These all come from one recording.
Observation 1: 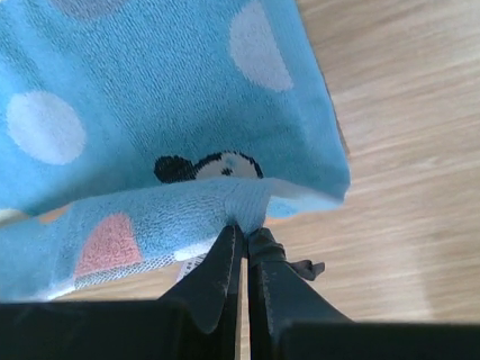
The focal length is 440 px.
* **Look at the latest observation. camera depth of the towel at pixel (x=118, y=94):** 22.6 centimetres.
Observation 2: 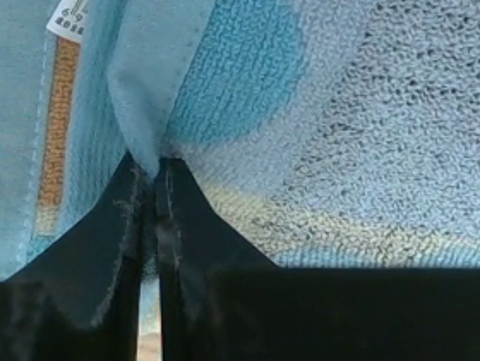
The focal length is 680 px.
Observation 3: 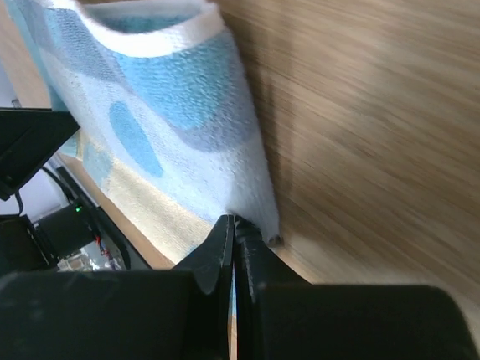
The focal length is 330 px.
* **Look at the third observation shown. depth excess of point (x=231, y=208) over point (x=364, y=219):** 3.6 centimetres.
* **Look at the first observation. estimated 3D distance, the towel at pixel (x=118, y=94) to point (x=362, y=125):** 12.3 centimetres.
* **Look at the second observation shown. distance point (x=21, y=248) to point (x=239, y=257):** 8.4 centimetres.
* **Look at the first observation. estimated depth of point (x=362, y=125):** 20.9 centimetres.
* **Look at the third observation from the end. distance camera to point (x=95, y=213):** 20.5 centimetres.
